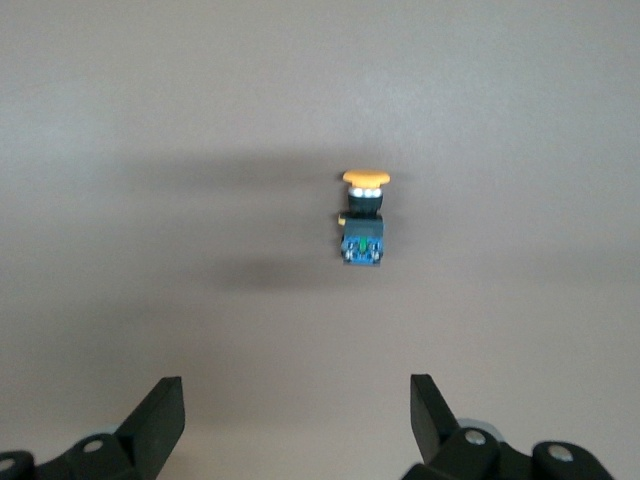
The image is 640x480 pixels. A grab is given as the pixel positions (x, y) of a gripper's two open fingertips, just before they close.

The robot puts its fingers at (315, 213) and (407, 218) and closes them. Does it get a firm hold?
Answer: Yes

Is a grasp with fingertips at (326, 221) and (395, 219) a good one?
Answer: Yes

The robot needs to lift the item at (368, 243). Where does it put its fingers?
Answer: [[328, 212], [394, 216]]

